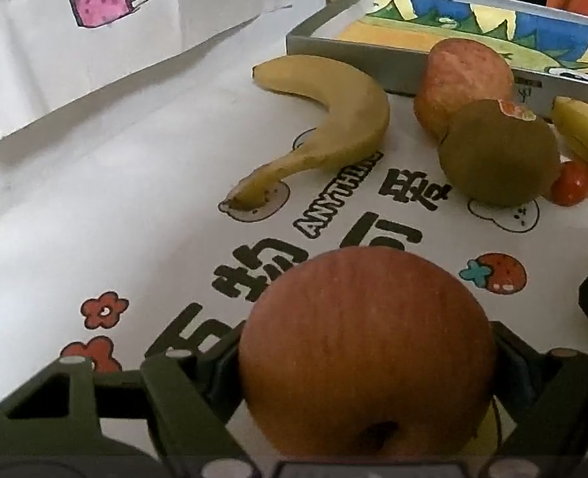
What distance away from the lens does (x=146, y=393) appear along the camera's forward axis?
0.09 meters

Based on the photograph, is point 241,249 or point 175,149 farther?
point 175,149

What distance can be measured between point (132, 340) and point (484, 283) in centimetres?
15.2

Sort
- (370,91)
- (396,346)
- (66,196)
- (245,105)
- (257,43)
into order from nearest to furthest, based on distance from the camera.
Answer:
(396,346)
(66,196)
(370,91)
(245,105)
(257,43)

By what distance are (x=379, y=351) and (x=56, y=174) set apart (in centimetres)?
25.4

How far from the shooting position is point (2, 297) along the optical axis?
20.5 centimetres

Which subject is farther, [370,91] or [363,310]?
[370,91]

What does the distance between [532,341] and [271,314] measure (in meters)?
0.12

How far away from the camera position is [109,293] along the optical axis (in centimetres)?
20.8

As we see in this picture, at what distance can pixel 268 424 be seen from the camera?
11.1 centimetres

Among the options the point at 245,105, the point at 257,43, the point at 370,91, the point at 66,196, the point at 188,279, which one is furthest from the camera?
the point at 257,43

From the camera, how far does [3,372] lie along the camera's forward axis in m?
0.17

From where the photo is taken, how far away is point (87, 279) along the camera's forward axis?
0.705 feet

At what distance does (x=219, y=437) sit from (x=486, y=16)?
21.91 inches

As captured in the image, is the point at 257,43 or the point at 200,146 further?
the point at 257,43

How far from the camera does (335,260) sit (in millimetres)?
118

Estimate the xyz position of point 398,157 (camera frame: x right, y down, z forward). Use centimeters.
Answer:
(6.2, -4.8, 28.3)

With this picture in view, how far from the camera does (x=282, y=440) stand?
11.0cm

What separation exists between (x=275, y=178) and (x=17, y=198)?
160 millimetres

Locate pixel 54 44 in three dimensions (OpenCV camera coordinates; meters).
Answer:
(-0.145, -0.109, 0.246)

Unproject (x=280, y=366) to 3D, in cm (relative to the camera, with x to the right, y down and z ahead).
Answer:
(-0.3, 2.8, 10.6)

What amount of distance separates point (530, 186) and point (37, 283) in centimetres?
24.7

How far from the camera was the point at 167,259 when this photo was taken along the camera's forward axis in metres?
0.22
